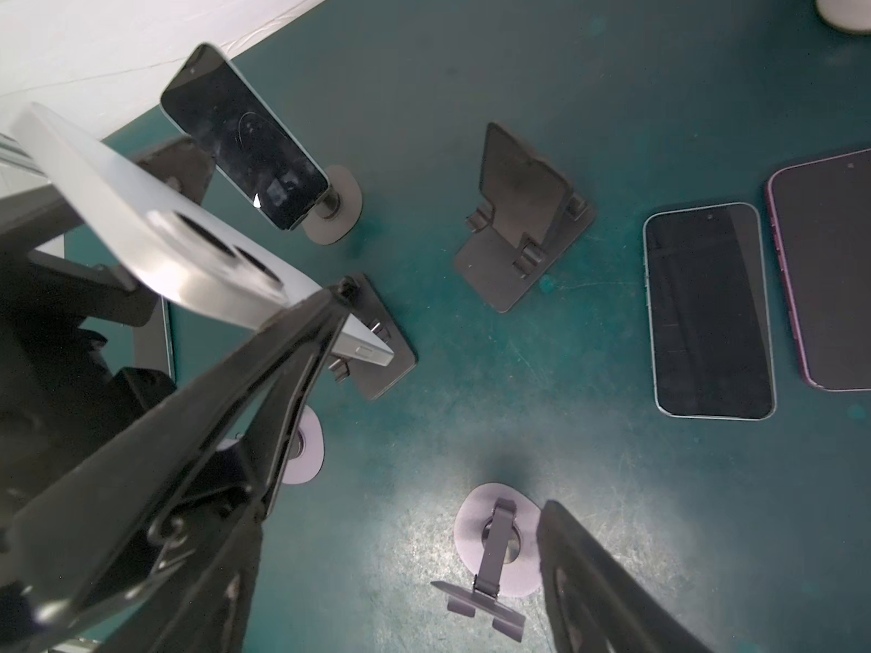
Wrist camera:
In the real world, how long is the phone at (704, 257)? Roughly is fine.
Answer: 15 cm
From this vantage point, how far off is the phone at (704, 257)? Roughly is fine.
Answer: 28 cm
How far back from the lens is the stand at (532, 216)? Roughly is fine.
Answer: 25 cm
